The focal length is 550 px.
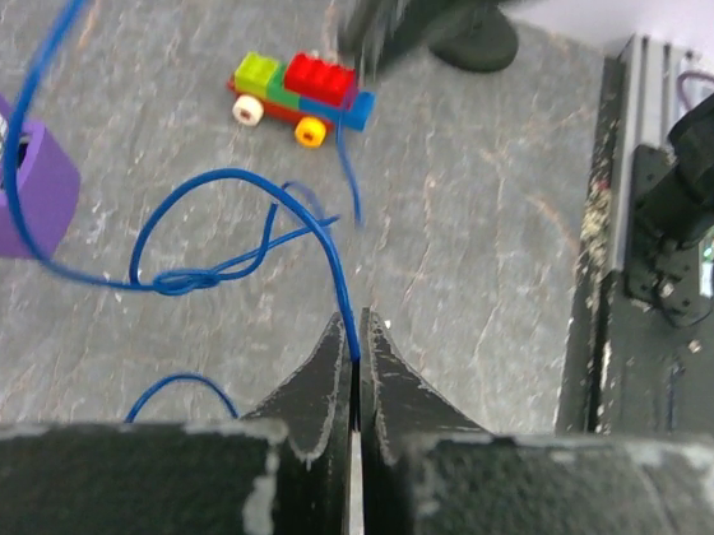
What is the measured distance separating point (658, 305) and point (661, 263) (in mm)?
41

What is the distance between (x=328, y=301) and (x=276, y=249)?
0.065 m

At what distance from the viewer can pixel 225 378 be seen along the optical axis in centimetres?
41.1

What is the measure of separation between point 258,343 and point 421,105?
12.38 inches

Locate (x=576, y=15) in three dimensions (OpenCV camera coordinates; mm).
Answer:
(286, -328, 699)

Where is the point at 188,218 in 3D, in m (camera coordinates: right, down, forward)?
(-0.145, -0.042, 0.473)

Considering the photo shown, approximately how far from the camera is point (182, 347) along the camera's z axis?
41.8 cm

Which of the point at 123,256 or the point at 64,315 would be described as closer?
the point at 64,315

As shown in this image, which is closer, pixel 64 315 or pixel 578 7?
pixel 64 315

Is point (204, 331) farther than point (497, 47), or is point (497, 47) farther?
point (497, 47)

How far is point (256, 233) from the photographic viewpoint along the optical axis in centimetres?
47.5

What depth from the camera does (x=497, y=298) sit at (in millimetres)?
478

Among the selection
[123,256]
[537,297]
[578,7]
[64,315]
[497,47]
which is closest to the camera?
[64,315]

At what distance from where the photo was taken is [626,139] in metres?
0.603

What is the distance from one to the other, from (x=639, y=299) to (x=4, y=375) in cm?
51.8

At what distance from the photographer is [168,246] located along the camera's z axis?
0.458 metres

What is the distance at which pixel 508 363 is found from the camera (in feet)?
1.475

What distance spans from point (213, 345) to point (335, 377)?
0.342 meters

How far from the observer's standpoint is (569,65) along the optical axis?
656 millimetres

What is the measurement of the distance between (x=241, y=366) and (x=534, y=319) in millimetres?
249

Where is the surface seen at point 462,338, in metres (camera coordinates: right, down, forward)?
(0.087, 0.058, 0.455)

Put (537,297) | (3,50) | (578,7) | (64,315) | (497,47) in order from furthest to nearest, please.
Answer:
(578,7) > (497,47) > (3,50) > (537,297) > (64,315)

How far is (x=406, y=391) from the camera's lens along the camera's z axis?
92mm
